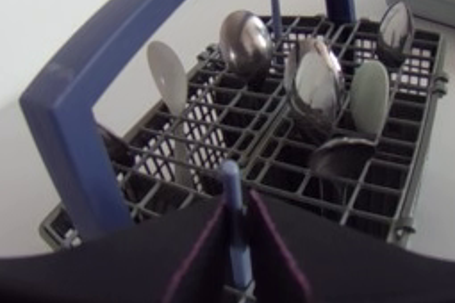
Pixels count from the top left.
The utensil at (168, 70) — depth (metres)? ~0.211 m.
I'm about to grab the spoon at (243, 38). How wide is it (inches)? ~1.2 in.
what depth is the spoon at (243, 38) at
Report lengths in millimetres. ~215 mm.
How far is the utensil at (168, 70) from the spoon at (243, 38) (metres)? ~0.043 m.
